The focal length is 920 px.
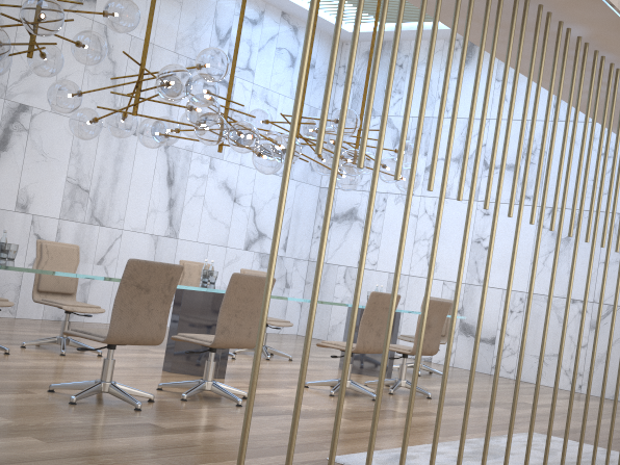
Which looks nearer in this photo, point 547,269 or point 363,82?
point 547,269

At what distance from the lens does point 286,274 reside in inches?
593

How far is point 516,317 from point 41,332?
6.53 m

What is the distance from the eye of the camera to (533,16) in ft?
14.8

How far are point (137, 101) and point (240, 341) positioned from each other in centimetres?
225

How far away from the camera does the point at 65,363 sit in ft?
26.1

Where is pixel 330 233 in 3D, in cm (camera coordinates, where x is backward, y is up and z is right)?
(-1528, -2, 34)

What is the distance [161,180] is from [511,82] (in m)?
5.30

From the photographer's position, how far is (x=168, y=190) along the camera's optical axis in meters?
12.9

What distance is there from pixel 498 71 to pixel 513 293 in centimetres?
337

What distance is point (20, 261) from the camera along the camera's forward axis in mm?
6894

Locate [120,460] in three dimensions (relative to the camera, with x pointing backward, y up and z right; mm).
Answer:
(-4731, -1150, -954)

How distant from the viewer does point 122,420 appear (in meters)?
5.78

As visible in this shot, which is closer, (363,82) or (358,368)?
(358,368)

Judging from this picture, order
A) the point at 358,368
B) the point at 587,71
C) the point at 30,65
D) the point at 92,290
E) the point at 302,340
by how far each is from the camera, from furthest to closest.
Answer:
1. the point at 302,340
2. the point at 92,290
3. the point at 358,368
4. the point at 30,65
5. the point at 587,71

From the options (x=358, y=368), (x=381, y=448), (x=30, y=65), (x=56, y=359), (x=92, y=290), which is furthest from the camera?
(x=92, y=290)

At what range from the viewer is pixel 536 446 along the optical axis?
6972 mm

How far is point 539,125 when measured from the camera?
1320 centimetres

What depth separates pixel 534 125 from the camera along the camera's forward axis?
4213 millimetres

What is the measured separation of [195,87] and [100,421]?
328 centimetres

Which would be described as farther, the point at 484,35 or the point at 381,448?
the point at 381,448

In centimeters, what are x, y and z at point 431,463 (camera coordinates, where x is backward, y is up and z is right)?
(-378, -95, 50)

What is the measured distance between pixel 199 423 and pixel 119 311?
0.90m
